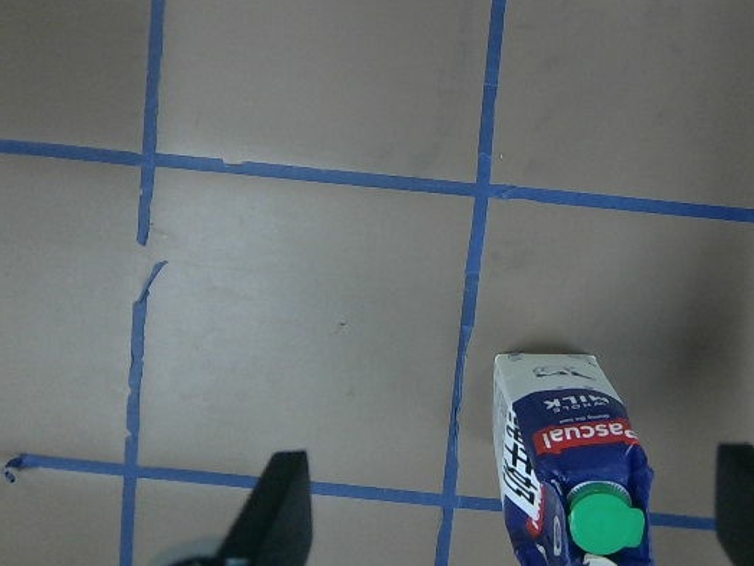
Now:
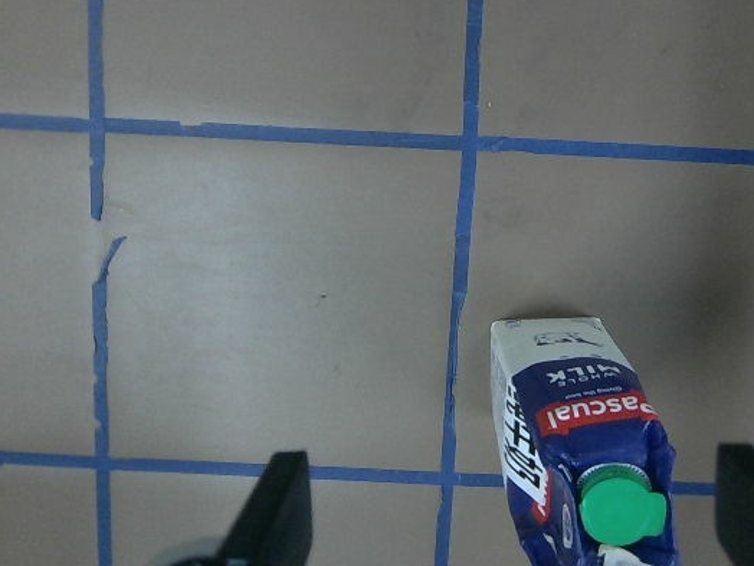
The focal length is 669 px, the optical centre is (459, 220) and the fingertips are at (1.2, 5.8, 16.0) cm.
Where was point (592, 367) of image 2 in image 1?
[584, 397]
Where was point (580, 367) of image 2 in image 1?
[574, 397]
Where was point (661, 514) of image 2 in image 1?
[639, 528]
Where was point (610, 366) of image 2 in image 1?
[600, 397]
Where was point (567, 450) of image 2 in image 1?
[559, 467]
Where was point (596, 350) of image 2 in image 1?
[588, 383]
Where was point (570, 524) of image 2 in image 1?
[560, 534]
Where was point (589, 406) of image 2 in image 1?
[579, 430]
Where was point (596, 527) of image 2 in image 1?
[583, 537]
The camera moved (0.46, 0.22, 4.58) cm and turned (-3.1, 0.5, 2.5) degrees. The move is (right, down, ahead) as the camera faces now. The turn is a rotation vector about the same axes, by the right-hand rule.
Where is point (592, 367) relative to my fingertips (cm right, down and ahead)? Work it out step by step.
Same point in image 1: (584, 397)
Lens distortion: small
With the camera's turn undone = (584, 397) rotated by (3.1, -0.5, -2.5) degrees = (583, 353)
Parallax in y = 353 − 367 = -14 px
Pixels from centre = 353 − 220 = 133 px
Depth = (focal length × move down − pixels from centre × move ahead) ÷ parallax = (669 × 0.22 − 133 × 4.58) ÷ (-14) = (147.18 − 609.14) ÷ (-14) = -461.96 ÷ (-14) = 33.0 cm
Right of the camera = (x − centre x) × depth ÷ focal length = (592 − 459) × 33.0 ÷ 669 = 6.6 cm
Down from the camera = (y − centre y) × depth ÷ focal length = (367 − 220) × 33.0 ÷ 669 = 7.3 cm
Offset = (right, down, depth) − fingertips = (6.6, 7.3, 33.0) − (1.2, 5.8, 16.0) = (5.4, 1.5, 17.0) cm
Between the fingers? no
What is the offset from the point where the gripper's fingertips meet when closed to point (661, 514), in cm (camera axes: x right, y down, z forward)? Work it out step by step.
Same point in image 1: (639, 528)
Lens distortion: small
With the camera's turn undone = (639, 528) rotated by (3.1, -0.5, -2.5) degrees = (641, 477)
Parallax in y = 477 − 514 = -37 px
Pixels from centre = 477 − 220 = 257 px
Depth = (focal length × move down − pixels from centre × move ahead) ÷ parallax = (669 × 0.22 − 257 × 4.58) ÷ (-37) = (147.18 − 1177.06) ÷ (-37) = -1029.88 ÷ (-37) = 27.8 cm
Right of the camera = (x − centre x) × depth ÷ focal length = (661 − 459) × 27.8 ÷ 669 = 8.4 cm
Down from the camera = (y − centre y) × depth ÷ focal length = (514 − 220) × 27.8 ÷ 669 = 12.2 cm
Offset = (right, down, depth) − fingertips = (8.4, 12.2, 27.8) − (1.2, 5.8, 16.0) = (7.2, 6.4, 11.8) cm
Between the fingers? no
